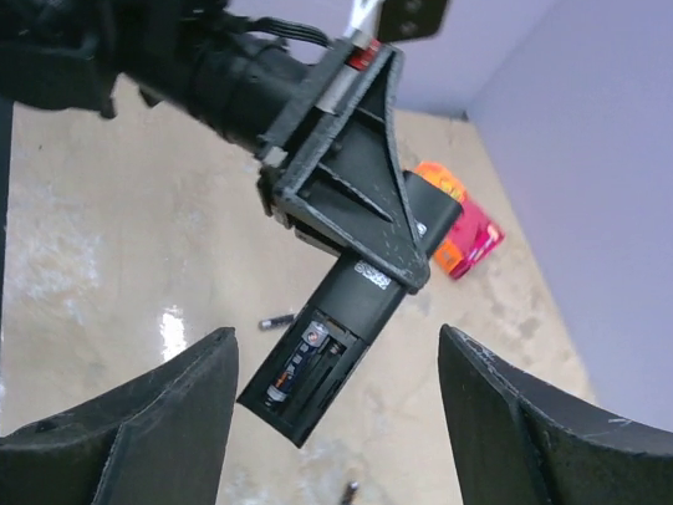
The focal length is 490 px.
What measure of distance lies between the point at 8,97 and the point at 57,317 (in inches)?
9.48

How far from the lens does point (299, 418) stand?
23.7 centimetres

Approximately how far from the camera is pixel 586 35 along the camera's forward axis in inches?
28.03

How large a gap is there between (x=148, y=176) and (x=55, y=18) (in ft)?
1.083

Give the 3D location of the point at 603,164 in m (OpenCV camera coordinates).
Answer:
(0.374, -0.122, 0.682)

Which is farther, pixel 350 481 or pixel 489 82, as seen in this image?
pixel 489 82

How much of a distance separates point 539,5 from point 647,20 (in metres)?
0.168

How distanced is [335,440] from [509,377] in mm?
422

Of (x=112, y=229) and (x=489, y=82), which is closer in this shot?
(x=112, y=229)

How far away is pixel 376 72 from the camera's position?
248 mm

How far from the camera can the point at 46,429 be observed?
0.070 meters

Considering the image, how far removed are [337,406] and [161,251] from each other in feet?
0.808

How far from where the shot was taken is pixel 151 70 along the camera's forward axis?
265 mm

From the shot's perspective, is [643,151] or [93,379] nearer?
[93,379]

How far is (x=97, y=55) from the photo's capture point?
24.9cm

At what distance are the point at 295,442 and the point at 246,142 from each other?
0.518ft

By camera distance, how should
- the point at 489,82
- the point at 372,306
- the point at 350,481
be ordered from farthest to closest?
the point at 489,82 → the point at 350,481 → the point at 372,306

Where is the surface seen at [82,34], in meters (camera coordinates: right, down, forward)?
(-0.126, -0.108, 0.248)

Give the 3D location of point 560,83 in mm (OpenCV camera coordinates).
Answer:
(340, -256, 747)

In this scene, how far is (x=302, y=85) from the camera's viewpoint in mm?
241

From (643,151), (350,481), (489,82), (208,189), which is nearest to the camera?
(350,481)

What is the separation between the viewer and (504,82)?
2.771ft

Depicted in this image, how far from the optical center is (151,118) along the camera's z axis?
0.603 metres
